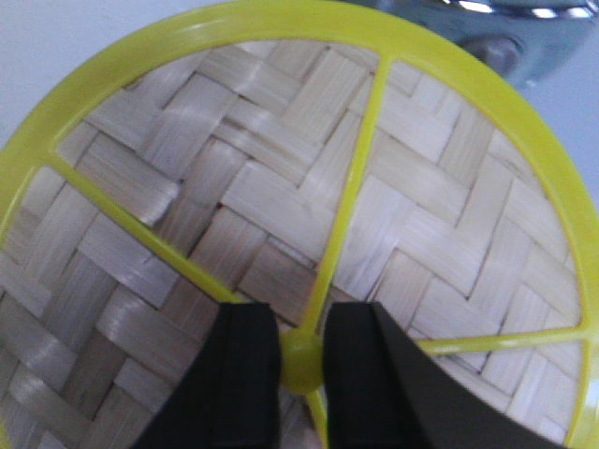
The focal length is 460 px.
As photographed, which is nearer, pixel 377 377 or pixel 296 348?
pixel 377 377

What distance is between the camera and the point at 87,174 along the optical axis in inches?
5.48

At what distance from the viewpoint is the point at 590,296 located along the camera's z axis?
152 mm

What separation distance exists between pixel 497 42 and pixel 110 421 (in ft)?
0.81

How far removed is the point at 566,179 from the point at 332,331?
0.347 ft

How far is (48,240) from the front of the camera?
5.33 inches

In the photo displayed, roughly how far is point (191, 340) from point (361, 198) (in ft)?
0.21

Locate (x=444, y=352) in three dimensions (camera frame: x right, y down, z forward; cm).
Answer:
(4.3, 4.0, 13.5)

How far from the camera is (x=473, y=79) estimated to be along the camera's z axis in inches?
6.34

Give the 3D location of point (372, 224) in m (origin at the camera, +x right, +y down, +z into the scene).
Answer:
(0.023, 0.003, 0.138)

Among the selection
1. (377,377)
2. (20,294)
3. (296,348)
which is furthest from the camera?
(20,294)

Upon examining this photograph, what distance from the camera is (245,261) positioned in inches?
5.20

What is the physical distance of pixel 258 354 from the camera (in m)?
0.09

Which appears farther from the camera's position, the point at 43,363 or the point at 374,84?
the point at 374,84

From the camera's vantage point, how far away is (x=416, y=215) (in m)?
0.14

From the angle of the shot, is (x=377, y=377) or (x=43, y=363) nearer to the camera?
(x=377, y=377)

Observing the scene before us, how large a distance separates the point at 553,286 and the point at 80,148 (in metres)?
0.15

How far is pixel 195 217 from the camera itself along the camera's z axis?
0.442ft

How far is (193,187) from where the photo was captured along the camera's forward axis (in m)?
0.14

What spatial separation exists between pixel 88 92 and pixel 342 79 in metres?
0.08

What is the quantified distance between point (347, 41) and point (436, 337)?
10.0 centimetres

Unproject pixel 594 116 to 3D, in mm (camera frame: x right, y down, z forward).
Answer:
(228, -75, 356)

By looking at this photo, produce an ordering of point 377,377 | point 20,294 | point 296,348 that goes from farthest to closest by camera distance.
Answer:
1. point 20,294
2. point 296,348
3. point 377,377
